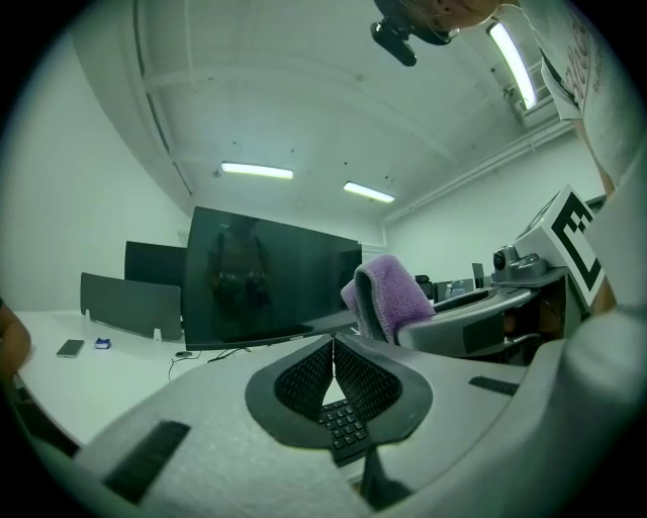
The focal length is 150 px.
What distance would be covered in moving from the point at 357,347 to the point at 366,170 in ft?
11.434

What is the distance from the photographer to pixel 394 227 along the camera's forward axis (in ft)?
12.820

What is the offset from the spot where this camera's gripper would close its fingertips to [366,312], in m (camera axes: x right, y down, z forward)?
(0.023, -0.011, 0.008)

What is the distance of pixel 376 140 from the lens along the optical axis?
2.201 metres

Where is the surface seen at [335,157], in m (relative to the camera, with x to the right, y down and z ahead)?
(0.126, -1.941, 2.589)

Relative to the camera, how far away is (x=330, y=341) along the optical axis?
0.099 meters

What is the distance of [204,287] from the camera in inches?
12.37

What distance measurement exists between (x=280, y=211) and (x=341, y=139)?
202.4 cm

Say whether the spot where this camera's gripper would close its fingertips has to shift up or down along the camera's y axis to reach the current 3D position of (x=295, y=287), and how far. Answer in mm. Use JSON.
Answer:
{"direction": "down", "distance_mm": 34}

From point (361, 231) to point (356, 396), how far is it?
417.1 cm

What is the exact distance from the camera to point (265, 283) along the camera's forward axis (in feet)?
1.345

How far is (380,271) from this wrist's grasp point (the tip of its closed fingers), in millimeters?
54

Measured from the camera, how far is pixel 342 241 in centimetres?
60.9

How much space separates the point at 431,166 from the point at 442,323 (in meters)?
3.822

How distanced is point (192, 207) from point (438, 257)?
5.540 metres

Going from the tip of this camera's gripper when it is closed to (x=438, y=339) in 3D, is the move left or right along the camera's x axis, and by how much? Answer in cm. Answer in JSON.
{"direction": "right", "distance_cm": 6.8}

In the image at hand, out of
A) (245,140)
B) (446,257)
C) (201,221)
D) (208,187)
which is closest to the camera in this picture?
(201,221)

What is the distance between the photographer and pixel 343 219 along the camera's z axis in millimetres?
3925

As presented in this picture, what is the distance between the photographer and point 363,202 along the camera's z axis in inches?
152.97

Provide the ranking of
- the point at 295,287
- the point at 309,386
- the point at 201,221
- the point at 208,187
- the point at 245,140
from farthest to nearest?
1. the point at 208,187
2. the point at 245,140
3. the point at 295,287
4. the point at 201,221
5. the point at 309,386

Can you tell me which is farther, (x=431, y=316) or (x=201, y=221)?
(x=201, y=221)

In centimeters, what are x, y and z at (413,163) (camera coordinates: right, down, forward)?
(174.1, -196.8, 259.1)

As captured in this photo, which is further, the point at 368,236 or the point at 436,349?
the point at 368,236

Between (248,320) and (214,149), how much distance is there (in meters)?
3.362

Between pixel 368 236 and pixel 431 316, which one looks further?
pixel 368 236

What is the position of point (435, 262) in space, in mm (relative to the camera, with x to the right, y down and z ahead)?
(2257, 59, 2871)

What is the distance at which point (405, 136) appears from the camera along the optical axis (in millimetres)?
2041
